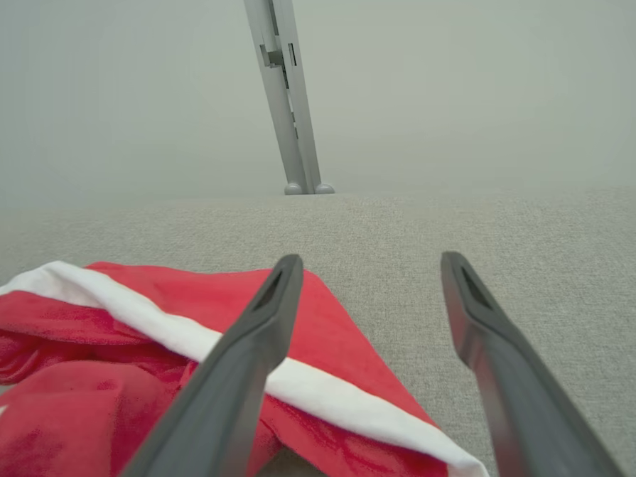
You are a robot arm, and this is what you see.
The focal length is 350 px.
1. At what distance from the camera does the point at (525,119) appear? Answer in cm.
I'd say 56.7 centimetres.
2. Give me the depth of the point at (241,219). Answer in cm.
38.8 centimetres or so.
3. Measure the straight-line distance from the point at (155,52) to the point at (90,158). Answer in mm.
Straight line: 303 millimetres.
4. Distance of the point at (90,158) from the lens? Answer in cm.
Looks like 81.9 centimetres.
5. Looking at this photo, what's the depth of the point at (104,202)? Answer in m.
The camera is 0.872 metres from the point at (104,202).
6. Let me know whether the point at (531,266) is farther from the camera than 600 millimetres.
No.
